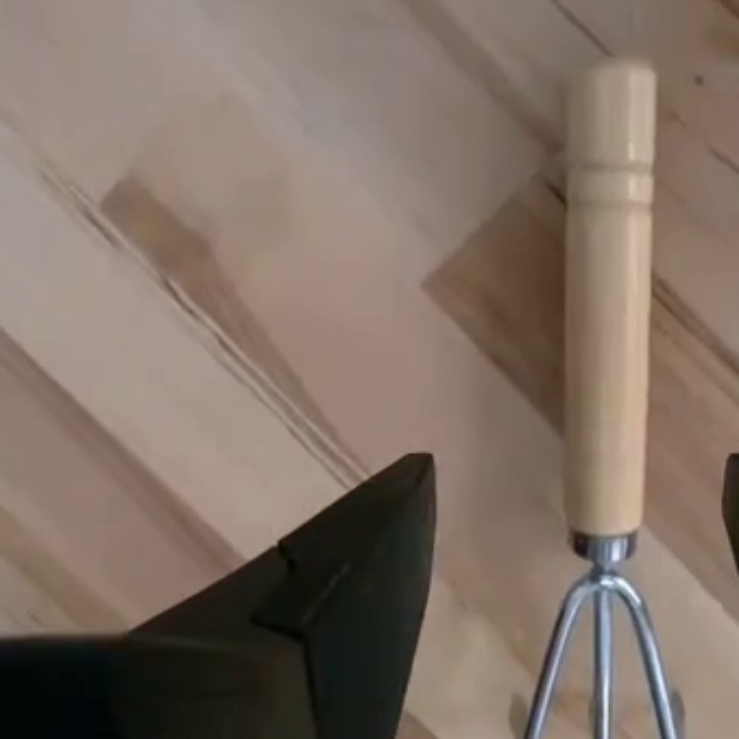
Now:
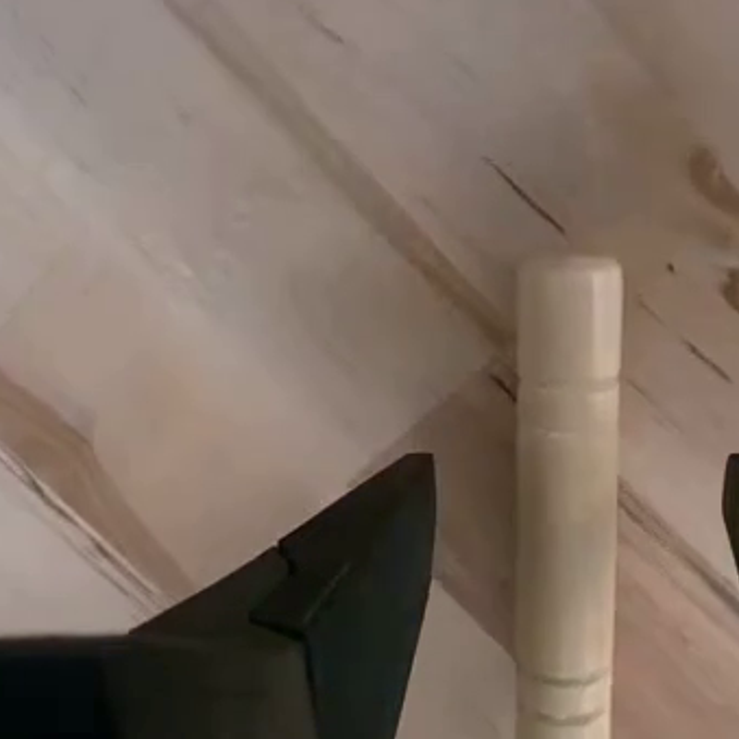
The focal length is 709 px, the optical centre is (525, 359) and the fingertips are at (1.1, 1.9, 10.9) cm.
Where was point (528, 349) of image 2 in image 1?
[574, 147]
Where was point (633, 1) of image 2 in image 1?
out of view
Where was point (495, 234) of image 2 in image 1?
[550, 55]
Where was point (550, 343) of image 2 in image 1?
[592, 134]
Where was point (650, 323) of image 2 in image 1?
[682, 133]
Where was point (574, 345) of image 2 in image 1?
[615, 134]
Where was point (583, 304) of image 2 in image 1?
[620, 97]
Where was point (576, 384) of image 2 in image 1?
[617, 168]
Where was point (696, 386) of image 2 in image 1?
[723, 191]
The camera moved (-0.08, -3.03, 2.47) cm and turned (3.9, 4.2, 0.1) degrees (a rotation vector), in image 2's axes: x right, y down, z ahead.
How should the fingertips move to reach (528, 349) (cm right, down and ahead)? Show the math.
Match in image 1: (574, 147)
Lens distortion: small
With the camera's turn undone = (574, 147) rotated by (-3.9, -4.2, -0.1) degrees = (521, 199)
Disparity in y = 199 - 349 = -150 px
Pixels from centre = 199 - 359 = -160 px
Depth = (focal length · move down - pixels from centre · move ahead) / disparity = (709 · (-3.03) - (-160) · 2.47) / (-150) = (-2148.27 - (-395.2)) / (-150) = -1753.07 / (-150) = 11.7 cm
Right of the camera = (x - centre x) · depth / focal length = (528 - 525) · 11.7 / 709 = 0.0 cm
Down from the camera = (y - centre y) · depth / focal length = (349 - 359) · 11.7 / 709 = -0.2 cm
Offset = (right, down, depth) - fingertips = (0.0, -0.2, 11.7) - (1.1, 1.9, 10.9) = (-1.1, -2.1, 0.8) cm
Is that point where the fingertips would close? maybe
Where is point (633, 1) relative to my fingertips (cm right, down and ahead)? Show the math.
Match in image 1: out of view, so can't triangulate
Depth by eye ≈ 11.2 cm
Right of the camera = (x - centre x) · depth / focal length = (633 - 525) · 11.2 / 709 = 1.7 cm
Down from the camera = (y - centre y) · depth / focal length = (1 - 359) · 11.2 / 709 = -5.7 cm
Offset = (right, down, depth) - fingertips = (1.7, -5.7, 11.2) - (1.1, 1.9, 10.9) = (0.6, -7.6, 0.3) cm
Is that point where the fingertips would close? no
